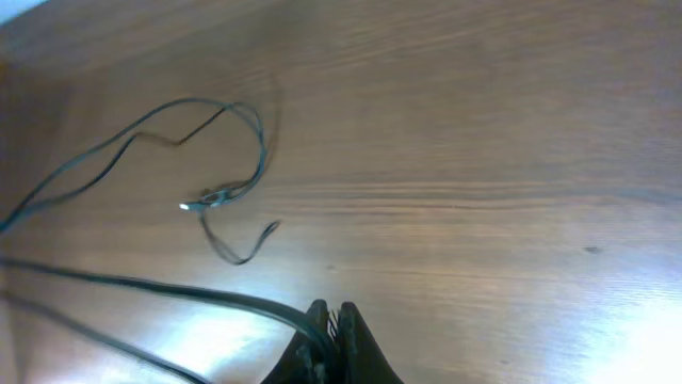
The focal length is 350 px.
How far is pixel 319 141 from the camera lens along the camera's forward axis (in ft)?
1.400

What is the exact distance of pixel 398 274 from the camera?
398 mm

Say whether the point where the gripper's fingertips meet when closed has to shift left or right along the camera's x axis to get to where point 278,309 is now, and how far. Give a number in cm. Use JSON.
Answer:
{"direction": "left", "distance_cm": 7.8}

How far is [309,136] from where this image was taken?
1.414 ft

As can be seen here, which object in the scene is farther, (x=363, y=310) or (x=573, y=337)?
(x=363, y=310)

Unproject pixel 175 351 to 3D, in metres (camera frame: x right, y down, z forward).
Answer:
(-0.268, 0.265, 0.566)

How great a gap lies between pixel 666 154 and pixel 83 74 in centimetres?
82.1

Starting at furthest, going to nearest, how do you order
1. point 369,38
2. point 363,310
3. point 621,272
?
point 363,310, point 369,38, point 621,272

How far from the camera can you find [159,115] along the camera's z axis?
54.0cm

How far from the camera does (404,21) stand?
0.374 meters

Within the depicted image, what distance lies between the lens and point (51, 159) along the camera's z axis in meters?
0.673

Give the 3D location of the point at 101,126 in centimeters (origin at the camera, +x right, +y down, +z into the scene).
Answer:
(-41.5, -11.3, 60.2)

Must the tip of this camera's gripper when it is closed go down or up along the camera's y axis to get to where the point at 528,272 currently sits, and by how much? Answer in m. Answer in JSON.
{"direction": "down", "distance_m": 0.046}

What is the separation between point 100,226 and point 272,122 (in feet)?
1.363

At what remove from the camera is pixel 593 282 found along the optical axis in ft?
1.049

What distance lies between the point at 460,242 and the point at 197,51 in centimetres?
44.1

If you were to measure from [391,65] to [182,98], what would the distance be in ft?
1.057

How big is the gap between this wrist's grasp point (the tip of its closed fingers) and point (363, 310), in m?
0.345

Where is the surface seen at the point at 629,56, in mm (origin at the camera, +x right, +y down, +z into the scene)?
(252, -117, 296)

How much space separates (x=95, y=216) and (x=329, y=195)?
1.575ft

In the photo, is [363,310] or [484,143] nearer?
[484,143]

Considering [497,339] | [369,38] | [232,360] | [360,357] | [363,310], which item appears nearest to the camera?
[360,357]

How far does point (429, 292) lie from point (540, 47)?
10.66 inches

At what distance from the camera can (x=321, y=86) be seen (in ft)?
1.378

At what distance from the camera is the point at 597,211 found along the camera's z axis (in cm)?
31.4

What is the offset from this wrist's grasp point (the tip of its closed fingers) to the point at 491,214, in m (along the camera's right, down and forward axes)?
(0.157, -0.010, 0.257)

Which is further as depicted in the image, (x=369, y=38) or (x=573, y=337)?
(x=369, y=38)
